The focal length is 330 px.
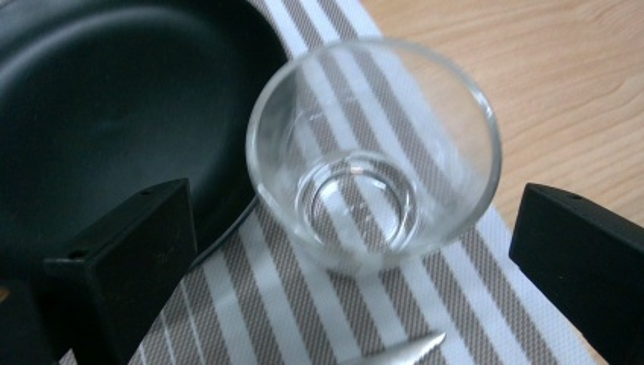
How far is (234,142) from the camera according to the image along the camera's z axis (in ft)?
0.601

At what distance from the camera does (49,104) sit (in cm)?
19.4

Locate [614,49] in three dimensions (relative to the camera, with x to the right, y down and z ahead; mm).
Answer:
(187, -85, 210)

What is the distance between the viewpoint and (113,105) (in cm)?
19.6

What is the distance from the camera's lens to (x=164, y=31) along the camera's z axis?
211mm

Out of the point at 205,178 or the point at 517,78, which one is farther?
the point at 517,78

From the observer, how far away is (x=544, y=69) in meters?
0.206

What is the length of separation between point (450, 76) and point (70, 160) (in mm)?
199

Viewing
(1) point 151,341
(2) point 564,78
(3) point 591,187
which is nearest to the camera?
(1) point 151,341

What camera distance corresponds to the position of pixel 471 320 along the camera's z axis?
15.5cm

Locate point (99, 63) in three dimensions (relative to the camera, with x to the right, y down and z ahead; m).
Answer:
(-0.140, -0.075, 0.205)

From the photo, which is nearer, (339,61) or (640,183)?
(339,61)

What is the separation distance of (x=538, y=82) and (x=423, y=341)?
16.9cm

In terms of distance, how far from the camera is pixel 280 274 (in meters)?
0.166

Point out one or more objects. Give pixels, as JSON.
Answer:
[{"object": "small clear glass", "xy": [372, 152]}]

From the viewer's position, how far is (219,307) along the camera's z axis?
0.528 ft

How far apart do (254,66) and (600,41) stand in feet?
0.729

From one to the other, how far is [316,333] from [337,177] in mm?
80
